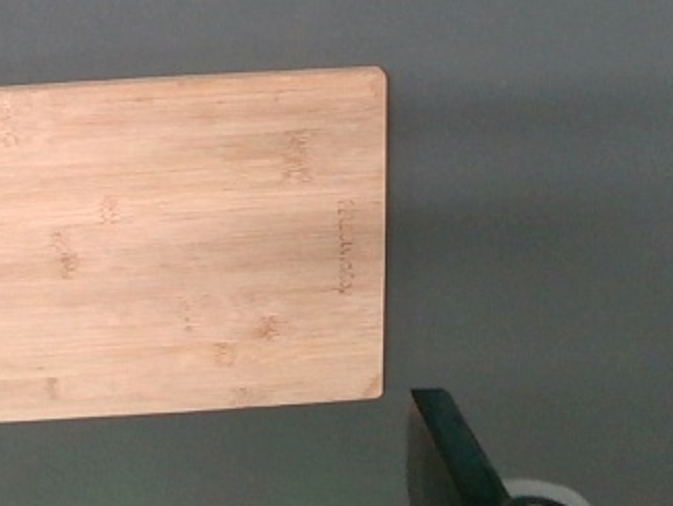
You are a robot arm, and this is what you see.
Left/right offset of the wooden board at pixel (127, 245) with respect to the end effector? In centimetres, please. About 5.5 cm to the left, I think.
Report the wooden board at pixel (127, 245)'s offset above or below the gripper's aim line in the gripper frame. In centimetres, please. It's 4.0 cm down.
